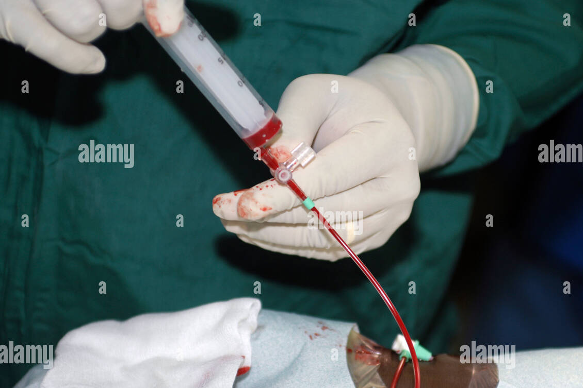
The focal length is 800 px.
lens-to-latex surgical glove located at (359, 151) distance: 43.2 centimetres
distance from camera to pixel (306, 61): 49.8 centimetres
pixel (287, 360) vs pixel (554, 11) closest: Pixel (287, 360)
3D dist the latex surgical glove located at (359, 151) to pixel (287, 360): 12.4 centimetres
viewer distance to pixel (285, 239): 46.1 centimetres
